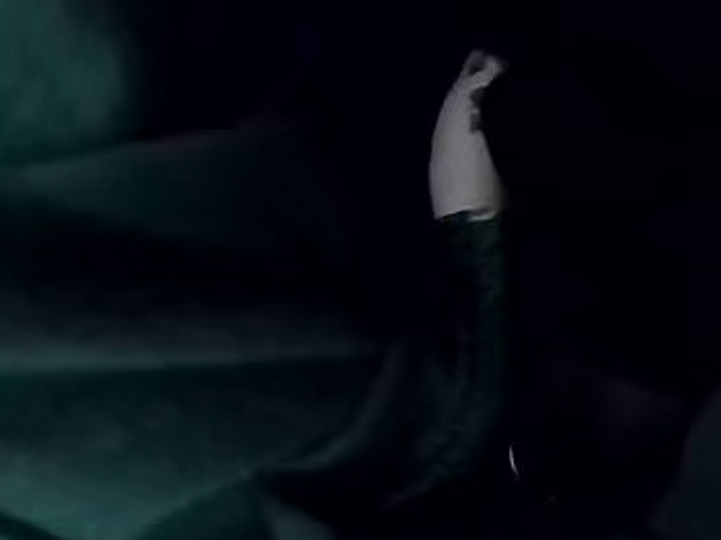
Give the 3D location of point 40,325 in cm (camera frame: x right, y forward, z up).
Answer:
(-3.2, 6.9, -0.6)

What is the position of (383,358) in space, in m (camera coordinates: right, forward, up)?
(0.003, 0.074, -0.011)

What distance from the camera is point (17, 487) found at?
6.8 cm

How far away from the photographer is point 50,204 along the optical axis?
0.072 meters

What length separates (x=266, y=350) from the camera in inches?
2.82

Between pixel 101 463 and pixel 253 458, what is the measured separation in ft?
0.049

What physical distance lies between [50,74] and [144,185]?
0.062ft

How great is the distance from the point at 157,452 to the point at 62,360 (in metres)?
0.014

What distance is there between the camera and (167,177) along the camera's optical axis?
0.075 meters

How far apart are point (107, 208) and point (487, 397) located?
50 millimetres

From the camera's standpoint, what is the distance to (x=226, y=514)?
0.230ft

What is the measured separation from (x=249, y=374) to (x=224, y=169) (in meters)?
0.024

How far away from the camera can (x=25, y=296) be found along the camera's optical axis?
6.9 cm

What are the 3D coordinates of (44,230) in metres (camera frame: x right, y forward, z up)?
(-0.033, 0.071, 0.004)

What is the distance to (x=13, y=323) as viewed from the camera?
2.69 inches

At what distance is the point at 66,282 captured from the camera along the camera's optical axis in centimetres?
7.0

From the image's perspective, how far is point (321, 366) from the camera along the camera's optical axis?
0.073 m
